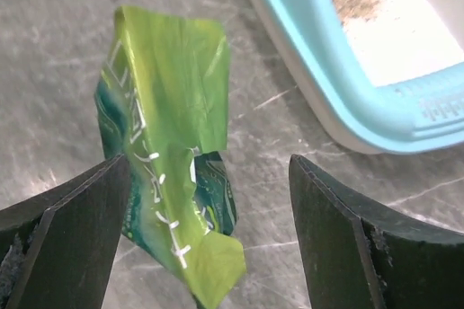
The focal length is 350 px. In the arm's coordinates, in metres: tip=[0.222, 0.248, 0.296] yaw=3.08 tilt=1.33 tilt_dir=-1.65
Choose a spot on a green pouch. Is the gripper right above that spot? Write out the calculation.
Green pouch: at (163, 85)
Where the gripper would land: (201, 216)
Gap right in the picture ≈ -0.033 m
Gap up in the picture ≈ 0.093 m
Picture right, in the arm's axes = (cos(yaw), sin(yaw)) = (cos(3.08), sin(3.08)) = (-0.998, 0.062)
Picture up, in the arm's axes = (-sin(yaw), cos(yaw)) = (-0.062, -0.998)
Move = gap right · picture right + gap up · picture up = -0.033 · (-0.998, 0.062) + 0.093 · (-0.062, -0.998) = (0.027, -0.095) m
New position = tip + move = (0.222, 0.248) + (0.027, -0.095) = (0.249, 0.153) m
Length of the move = √(0.027² + (-0.095)²) = 0.099 m
Lined up (within 0.02 m)? 0.099 ≥ 0.02, so no
